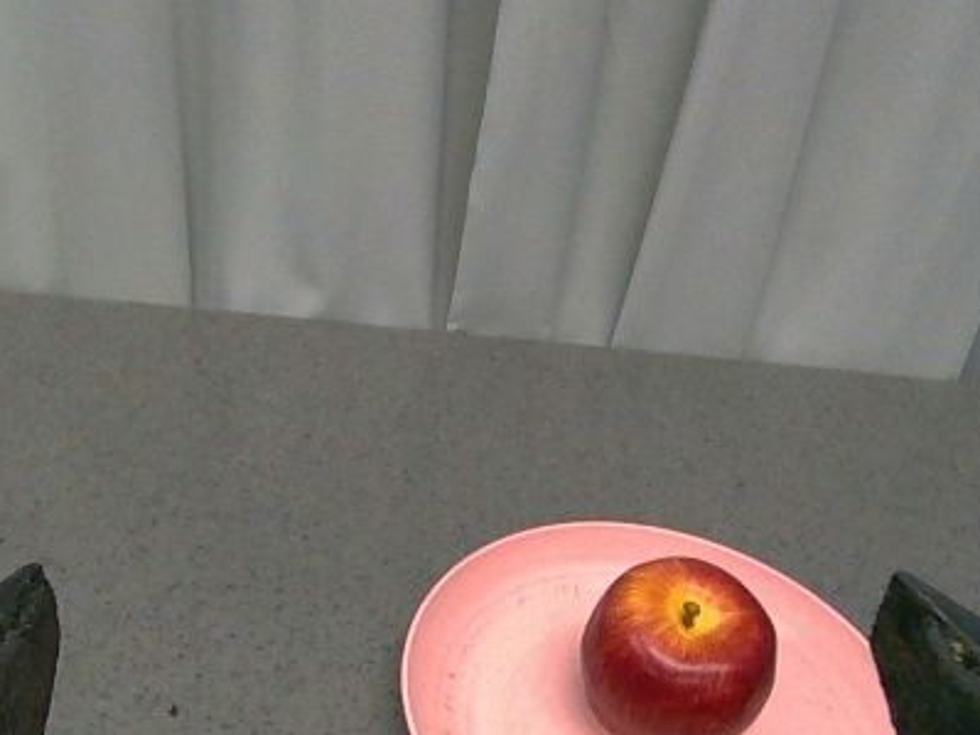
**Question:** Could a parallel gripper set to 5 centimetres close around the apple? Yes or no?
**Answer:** No.

